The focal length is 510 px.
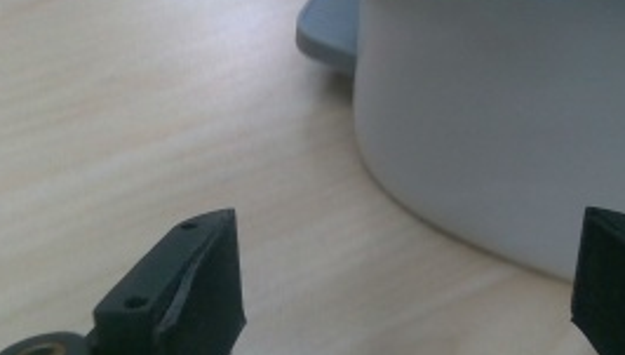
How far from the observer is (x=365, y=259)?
18.9 centimetres

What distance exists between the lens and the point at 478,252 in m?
0.192

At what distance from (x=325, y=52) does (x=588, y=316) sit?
16.5cm

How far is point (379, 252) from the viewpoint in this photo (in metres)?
0.191

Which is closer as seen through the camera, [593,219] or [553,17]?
[593,219]

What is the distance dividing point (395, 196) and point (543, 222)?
0.057 m

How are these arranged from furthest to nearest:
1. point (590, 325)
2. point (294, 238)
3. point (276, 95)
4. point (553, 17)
point (276, 95) → point (294, 238) → point (553, 17) → point (590, 325)

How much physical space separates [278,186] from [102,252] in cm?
6.8

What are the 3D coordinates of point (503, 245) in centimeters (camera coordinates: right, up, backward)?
(7.2, -2.6, -18.5)

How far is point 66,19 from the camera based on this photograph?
0.262 m

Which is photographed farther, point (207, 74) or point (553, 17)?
point (207, 74)

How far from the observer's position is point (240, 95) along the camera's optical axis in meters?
0.237

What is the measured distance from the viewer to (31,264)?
183mm

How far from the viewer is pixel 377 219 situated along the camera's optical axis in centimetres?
19.9

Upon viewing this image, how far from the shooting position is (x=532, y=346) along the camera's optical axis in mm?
170

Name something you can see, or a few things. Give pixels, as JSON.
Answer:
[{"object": "bin wall", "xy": [614, 104]}]

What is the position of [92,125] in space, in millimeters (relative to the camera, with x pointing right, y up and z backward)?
(-91, 21, -222)
